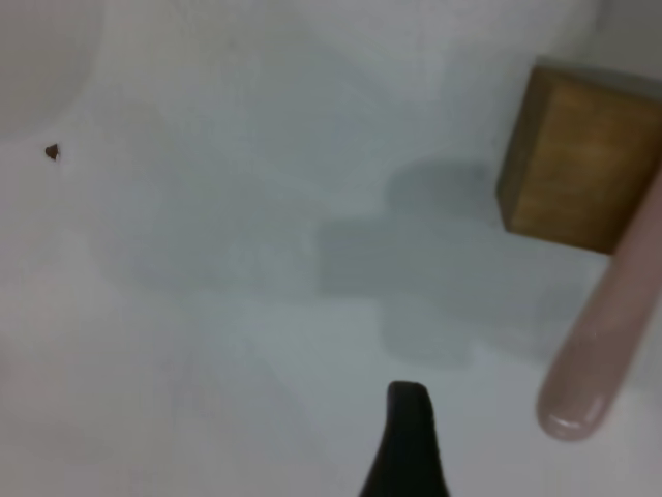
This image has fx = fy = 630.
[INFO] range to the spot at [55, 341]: 0.209 meters
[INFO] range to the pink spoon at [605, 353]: 0.123 meters
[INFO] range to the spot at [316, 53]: 0.162 meters
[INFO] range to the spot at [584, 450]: 0.191 meters
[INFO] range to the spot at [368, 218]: 0.176 meters
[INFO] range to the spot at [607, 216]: 0.131 meters
